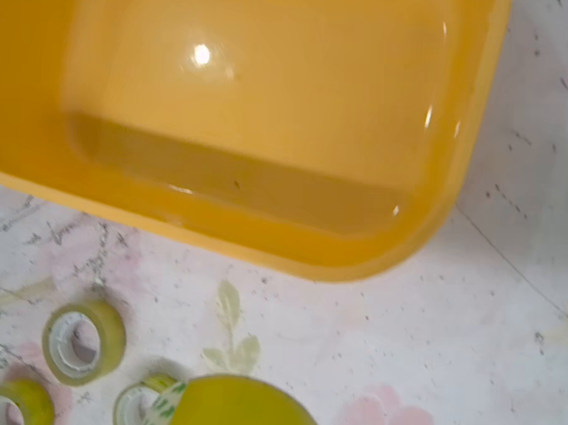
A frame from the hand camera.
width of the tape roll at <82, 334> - 50 mm.
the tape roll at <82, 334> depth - 268 mm.
